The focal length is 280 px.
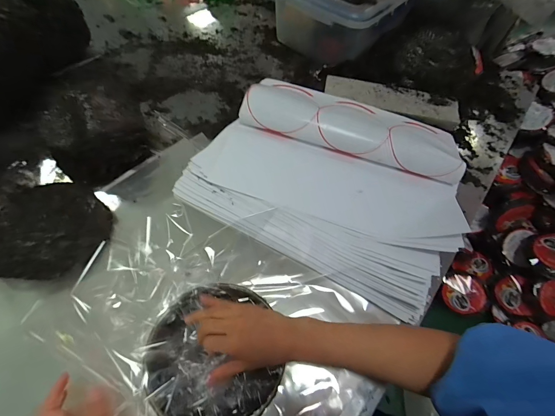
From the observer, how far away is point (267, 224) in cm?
50.9

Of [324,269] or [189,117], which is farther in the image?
[189,117]

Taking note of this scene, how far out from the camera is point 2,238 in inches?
18.53

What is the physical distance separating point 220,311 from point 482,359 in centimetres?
30.9

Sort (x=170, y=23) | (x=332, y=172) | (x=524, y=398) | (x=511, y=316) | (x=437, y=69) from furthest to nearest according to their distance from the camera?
(x=511, y=316)
(x=170, y=23)
(x=437, y=69)
(x=332, y=172)
(x=524, y=398)

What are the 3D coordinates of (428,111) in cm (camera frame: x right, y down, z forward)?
(38.8, -25.0, 72.5)

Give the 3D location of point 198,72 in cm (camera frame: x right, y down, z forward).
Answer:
(-21.0, -36.0, 74.7)

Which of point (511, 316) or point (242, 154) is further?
point (511, 316)

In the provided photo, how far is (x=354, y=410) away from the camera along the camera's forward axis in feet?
1.30

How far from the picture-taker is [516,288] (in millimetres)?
1188

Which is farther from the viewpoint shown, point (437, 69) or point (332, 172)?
point (437, 69)

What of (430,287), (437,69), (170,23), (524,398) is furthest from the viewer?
(170,23)

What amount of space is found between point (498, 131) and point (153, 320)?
1.04 metres

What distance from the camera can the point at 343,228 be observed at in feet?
1.69

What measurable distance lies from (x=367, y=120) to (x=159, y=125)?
469 mm

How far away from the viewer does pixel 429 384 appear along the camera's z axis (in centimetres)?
33.3

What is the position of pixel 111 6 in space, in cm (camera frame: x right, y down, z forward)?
(-73.7, -89.6, 125.0)

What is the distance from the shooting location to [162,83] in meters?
0.72

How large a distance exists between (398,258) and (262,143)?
34.5 centimetres

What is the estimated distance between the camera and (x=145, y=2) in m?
0.92

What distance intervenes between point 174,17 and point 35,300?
86.0 cm

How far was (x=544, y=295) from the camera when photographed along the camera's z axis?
1160 millimetres

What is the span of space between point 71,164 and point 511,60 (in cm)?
225.3
